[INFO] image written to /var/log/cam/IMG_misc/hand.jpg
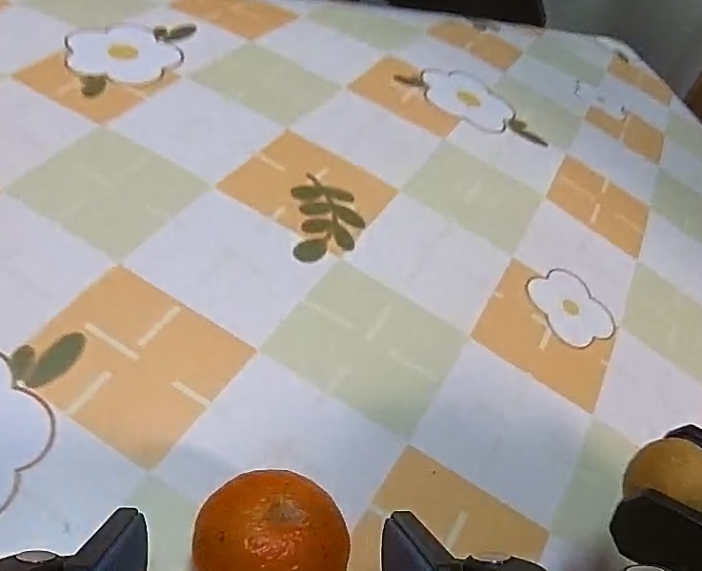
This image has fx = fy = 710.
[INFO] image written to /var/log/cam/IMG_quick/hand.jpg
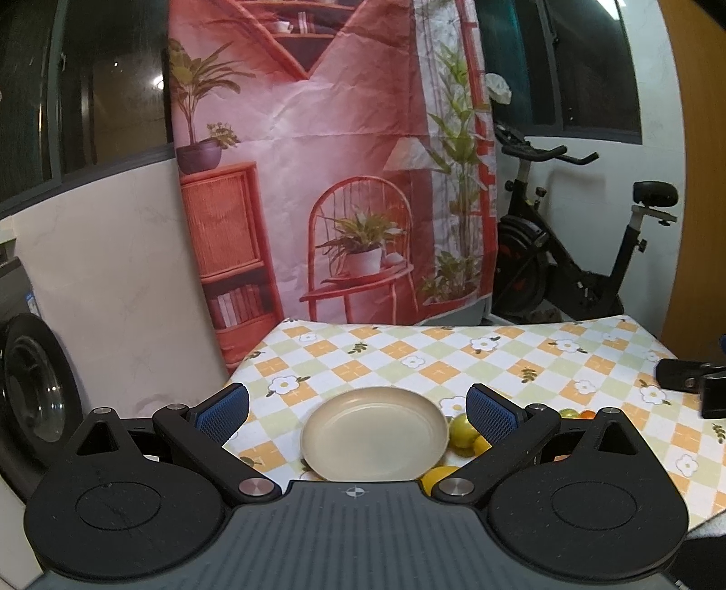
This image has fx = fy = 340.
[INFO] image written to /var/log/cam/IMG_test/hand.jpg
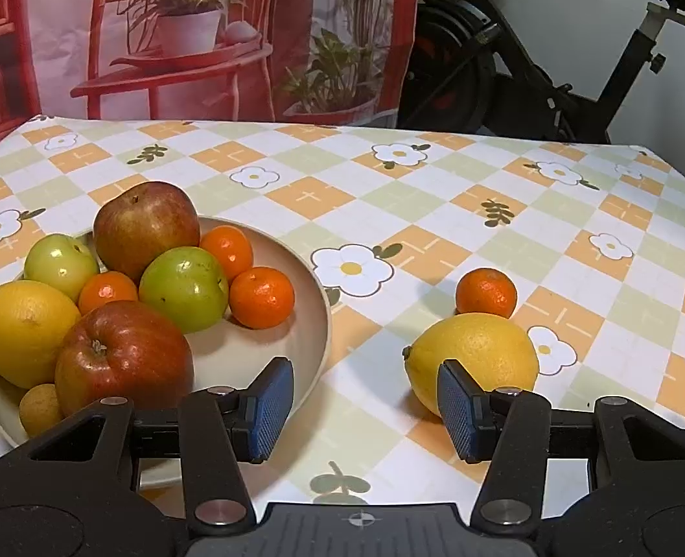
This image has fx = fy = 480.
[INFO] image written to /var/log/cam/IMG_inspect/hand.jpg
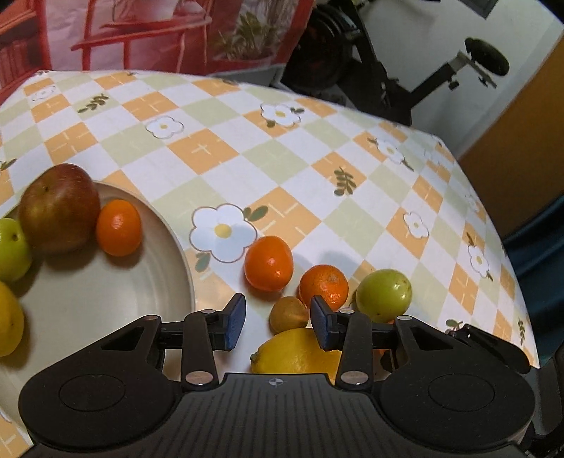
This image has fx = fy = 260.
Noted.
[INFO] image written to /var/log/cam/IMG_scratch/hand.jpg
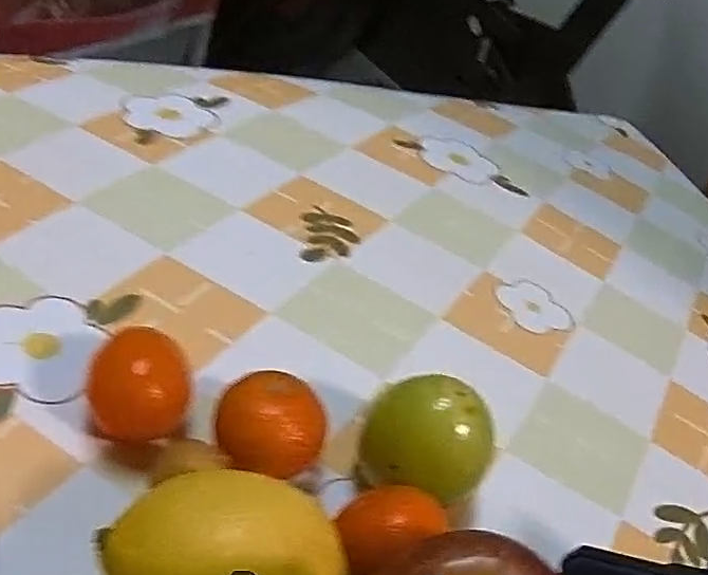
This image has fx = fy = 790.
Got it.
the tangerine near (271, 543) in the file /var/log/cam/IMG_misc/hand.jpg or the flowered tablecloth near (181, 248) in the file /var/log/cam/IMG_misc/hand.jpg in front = tangerine
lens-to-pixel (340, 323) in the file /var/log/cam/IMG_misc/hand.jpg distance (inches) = 9.5
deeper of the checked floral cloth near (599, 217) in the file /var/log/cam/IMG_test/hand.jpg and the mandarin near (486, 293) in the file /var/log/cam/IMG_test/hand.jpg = checked floral cloth
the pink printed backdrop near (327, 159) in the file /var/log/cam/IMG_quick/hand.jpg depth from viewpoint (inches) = 37.9
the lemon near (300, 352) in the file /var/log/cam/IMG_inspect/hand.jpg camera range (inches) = 5.4
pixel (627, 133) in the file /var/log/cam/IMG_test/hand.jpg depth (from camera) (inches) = 51.1
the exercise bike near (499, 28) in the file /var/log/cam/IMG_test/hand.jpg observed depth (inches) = 46.8
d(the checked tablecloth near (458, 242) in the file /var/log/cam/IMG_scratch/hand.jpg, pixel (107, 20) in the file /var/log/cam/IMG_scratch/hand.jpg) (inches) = 37.2
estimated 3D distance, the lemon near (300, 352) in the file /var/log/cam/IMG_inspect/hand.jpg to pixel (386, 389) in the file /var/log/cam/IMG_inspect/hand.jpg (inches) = 3.5
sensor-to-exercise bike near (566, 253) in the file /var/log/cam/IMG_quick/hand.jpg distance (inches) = 49.7
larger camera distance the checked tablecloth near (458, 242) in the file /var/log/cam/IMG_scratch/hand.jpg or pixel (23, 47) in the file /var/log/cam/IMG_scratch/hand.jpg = pixel (23, 47) in the file /var/log/cam/IMG_scratch/hand.jpg
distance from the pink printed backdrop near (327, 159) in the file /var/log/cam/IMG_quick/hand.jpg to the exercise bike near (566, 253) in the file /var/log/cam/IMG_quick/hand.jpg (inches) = 42.2
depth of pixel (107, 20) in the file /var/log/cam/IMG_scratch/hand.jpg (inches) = 45.5
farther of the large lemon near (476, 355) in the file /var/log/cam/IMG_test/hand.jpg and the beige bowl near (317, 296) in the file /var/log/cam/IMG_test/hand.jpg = beige bowl
